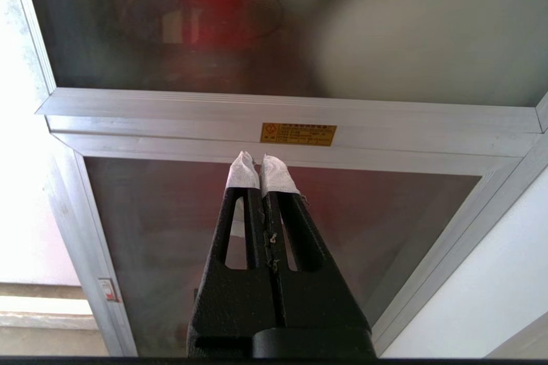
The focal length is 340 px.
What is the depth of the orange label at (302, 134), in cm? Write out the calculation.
True size ≈ 8.7 cm
Edge pixels: (261, 133), (334, 136)
Size in pixels = sqrt((334 - 261)^2 + (136 - 133)^2) = 73 px
Distance from the camera = focal length * true size / size in pixels = 340 * 8.7 / 73 = 40.5 cm
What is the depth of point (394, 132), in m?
0.392
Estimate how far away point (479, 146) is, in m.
0.404
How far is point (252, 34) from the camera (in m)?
0.329
